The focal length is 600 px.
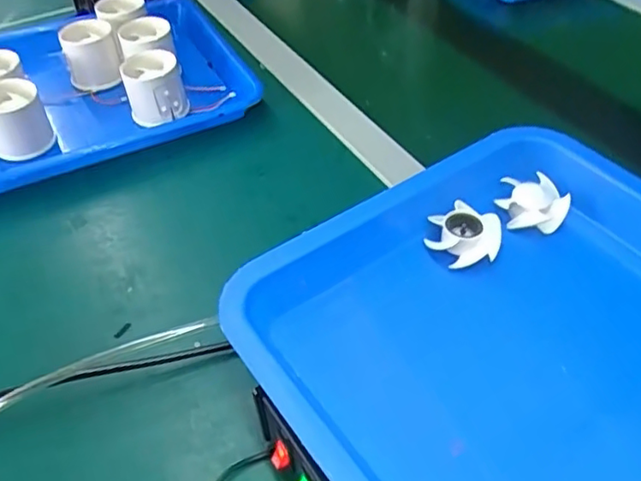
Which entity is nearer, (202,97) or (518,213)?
(518,213)

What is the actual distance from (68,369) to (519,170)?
0.311 metres

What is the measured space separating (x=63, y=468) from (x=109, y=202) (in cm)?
23.2

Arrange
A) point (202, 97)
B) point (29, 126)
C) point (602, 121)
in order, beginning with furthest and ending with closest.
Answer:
1. point (602, 121)
2. point (202, 97)
3. point (29, 126)

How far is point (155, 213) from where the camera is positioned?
0.506 m

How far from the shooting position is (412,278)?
368 millimetres

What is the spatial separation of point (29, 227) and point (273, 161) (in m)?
0.215

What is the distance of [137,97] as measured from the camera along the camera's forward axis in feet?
1.832

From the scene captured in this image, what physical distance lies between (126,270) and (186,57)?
306 mm

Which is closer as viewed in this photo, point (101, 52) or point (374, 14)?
point (101, 52)

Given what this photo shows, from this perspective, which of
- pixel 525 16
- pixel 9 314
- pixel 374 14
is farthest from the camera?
pixel 374 14

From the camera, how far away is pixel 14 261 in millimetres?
477

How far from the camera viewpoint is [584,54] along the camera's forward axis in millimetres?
870

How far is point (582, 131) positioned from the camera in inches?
39.40

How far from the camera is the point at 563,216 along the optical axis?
1.236ft

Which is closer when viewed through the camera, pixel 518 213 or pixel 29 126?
pixel 518 213

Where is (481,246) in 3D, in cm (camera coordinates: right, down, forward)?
(9.7, 0.3, 36.1)

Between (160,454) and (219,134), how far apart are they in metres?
0.308

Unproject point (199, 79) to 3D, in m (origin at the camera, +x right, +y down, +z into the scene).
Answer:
(-0.129, -0.172, 0.643)

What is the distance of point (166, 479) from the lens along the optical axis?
13.83 inches

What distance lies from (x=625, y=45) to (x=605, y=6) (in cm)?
9.2

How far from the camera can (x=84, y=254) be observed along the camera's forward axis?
46.7cm

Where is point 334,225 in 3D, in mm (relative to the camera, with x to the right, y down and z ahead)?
(8, -9, 350)
